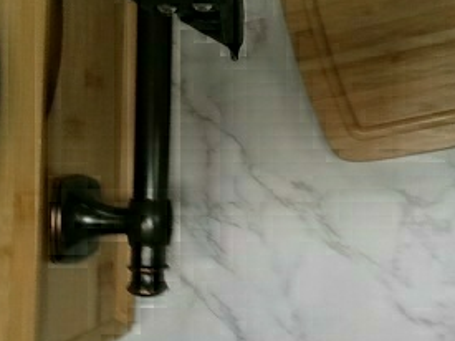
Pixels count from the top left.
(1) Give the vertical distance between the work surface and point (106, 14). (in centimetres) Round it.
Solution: roughly 5cm
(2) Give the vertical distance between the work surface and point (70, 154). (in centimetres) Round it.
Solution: roughly 9cm
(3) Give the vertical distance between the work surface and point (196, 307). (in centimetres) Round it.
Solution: roughly 0cm
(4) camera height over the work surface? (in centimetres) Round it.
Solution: roughly 37cm
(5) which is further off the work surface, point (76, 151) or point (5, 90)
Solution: point (5, 90)
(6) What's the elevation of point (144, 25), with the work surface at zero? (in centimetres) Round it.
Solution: roughly 9cm
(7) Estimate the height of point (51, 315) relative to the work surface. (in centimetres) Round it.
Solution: roughly 11cm
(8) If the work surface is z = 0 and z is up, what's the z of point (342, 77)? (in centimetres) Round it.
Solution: roughly 2cm
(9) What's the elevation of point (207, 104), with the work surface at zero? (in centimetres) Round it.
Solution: roughly 0cm
